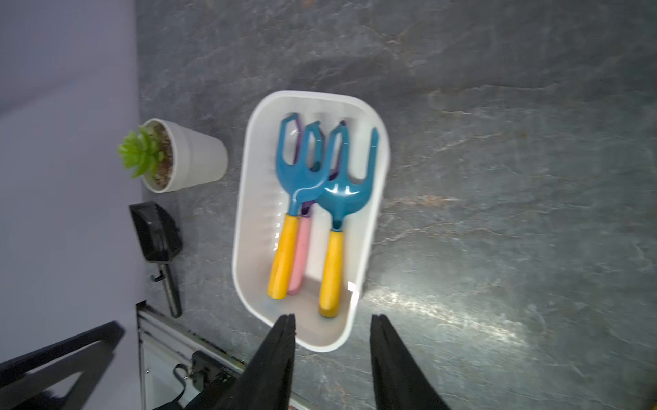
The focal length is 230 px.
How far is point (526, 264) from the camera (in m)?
0.211
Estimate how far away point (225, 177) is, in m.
0.367
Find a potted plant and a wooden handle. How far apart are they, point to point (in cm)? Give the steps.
Potted plant: pixel (176, 158), depth ≈ 27.9 cm
Wooden handle: pixel (329, 294), depth ≈ 27.1 cm
Offset in the image plane ≈ 23.9 cm
Depth offset = 27.9 − 27.1 = 0.8 cm
Distance = √(offset in the image plane² + depth offset²) = √(23.9² + 0.8²) = 23.9 cm
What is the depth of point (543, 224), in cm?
20.4
